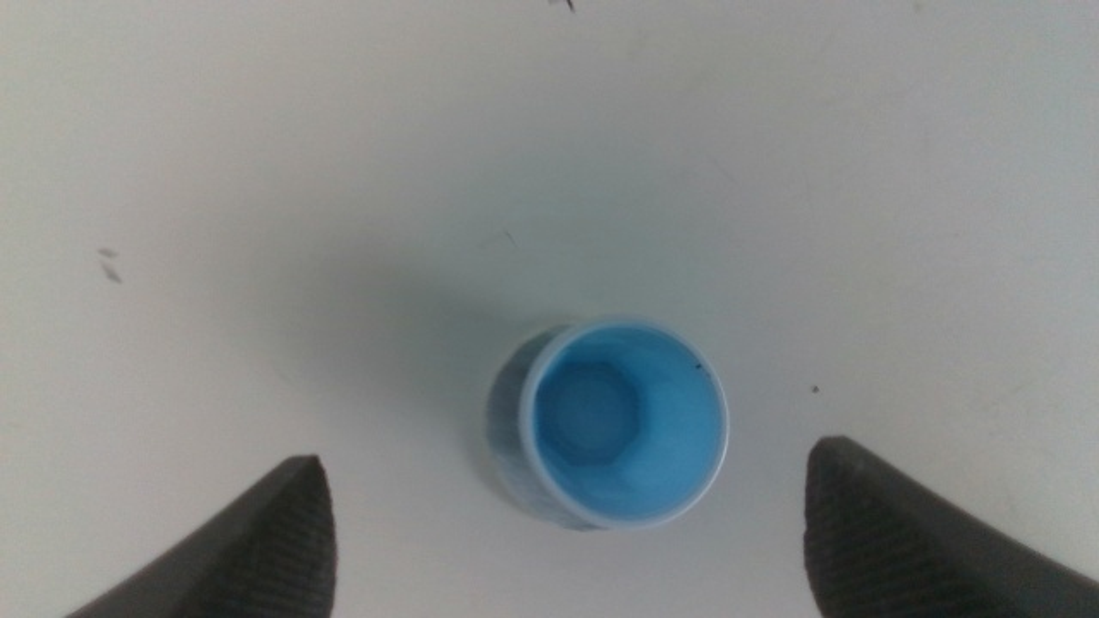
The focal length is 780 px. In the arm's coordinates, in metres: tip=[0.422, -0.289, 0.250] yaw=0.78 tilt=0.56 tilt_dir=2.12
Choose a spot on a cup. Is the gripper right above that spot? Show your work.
Cup: at (605, 426)
Going straight down, the gripper lands at: (499, 462)
Error right in the image ≈ 0.045 m
Error up in the image ≈ 0.013 m
Image right, in the arm's axes = (cos(yaw), sin(yaw)) = (cos(0.78), sin(0.78)) = (0.711, 0.703)
Image up, in the arm's axes = (-sin(yaw), cos(yaw)) = (-0.703, 0.711)
Move = error right × image right + error up × image up = 0.045 × (0.711, 0.703) + 0.013 × (-0.703, 0.711) = (0.023, 0.041) m
Goal = tip + move = (0.422, -0.289) + (0.023, 0.041) = (0.445, -0.248) m
Distance to move = √(0.023² + 0.041²) = 0.047 m
Lined up (within 0.02 m)? 0.047 ≥ 0.02, so no
